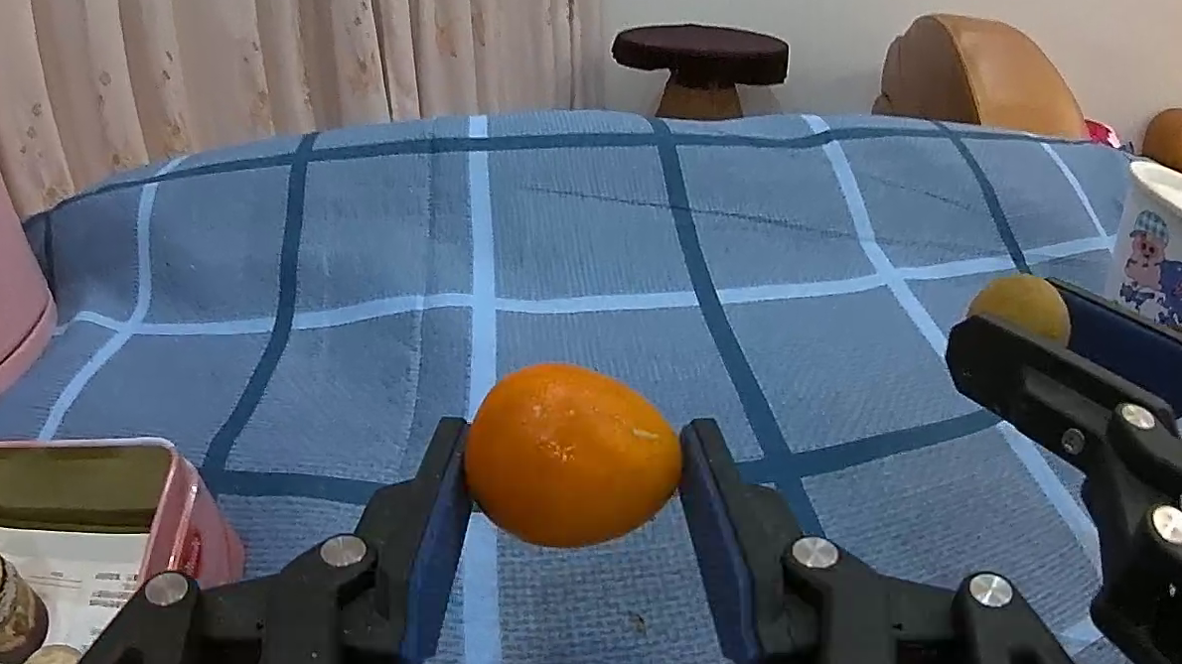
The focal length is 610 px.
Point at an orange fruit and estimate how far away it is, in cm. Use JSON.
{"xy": [574, 461], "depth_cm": 9.8}
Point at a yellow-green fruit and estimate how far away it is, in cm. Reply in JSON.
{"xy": [1021, 299], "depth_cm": 10.8}
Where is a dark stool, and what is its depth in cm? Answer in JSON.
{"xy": [706, 58], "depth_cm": 185.7}
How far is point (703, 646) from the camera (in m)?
0.145
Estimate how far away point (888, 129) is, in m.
0.346
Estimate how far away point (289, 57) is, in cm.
112.4
